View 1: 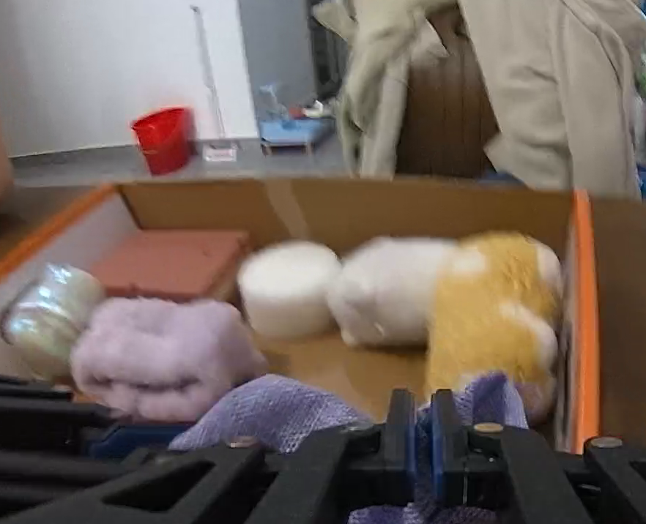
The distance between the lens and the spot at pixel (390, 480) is nine centimetres.
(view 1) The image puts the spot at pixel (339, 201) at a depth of thirty-three centimetres.
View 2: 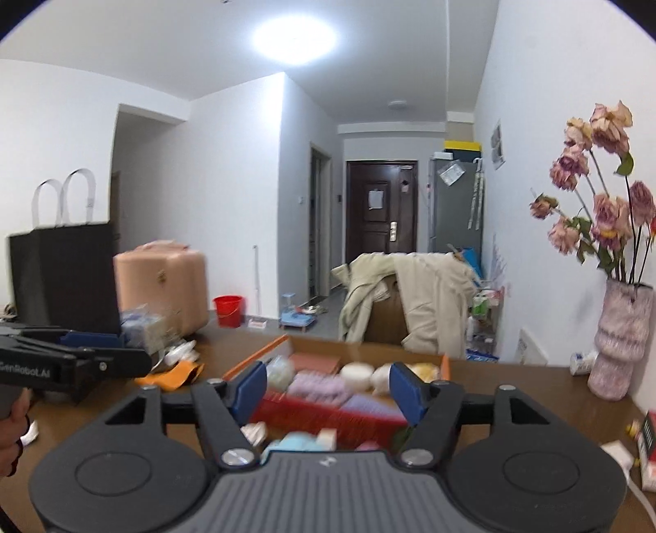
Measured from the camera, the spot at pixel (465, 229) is two hundred seventy-nine centimetres away.
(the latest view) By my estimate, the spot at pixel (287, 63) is two hundred thirty-seven centimetres from the camera.
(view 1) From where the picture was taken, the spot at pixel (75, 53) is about two hundred ninety-seven centimetres away.
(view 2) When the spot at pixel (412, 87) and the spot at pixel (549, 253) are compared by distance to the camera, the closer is the spot at pixel (549, 253).
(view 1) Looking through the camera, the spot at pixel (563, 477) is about eight centimetres away.
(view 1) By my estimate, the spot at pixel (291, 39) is three hundred eight centimetres from the camera.
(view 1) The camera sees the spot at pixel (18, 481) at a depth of ten centimetres.
